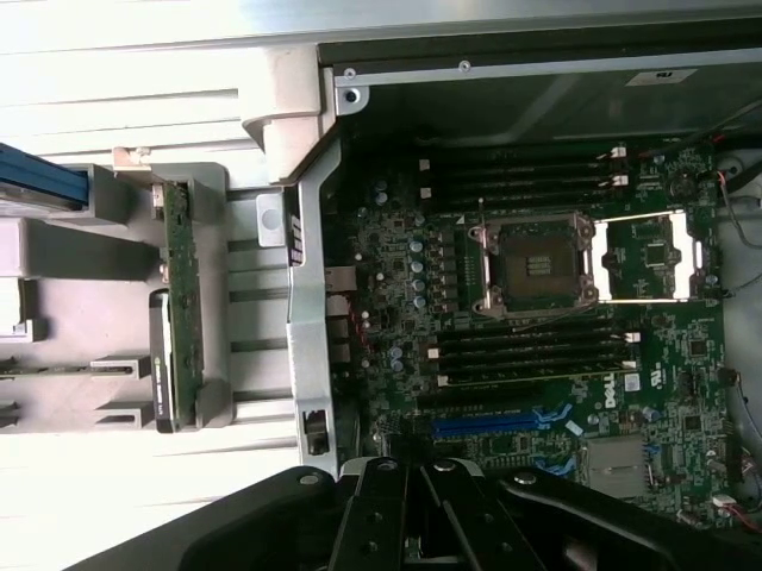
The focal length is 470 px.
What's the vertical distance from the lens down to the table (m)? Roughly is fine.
0.37 m.
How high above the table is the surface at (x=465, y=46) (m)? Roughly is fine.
0.16 m.
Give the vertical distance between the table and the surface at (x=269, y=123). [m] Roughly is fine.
0.16 m.
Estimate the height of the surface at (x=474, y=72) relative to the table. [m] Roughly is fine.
0.16 m.
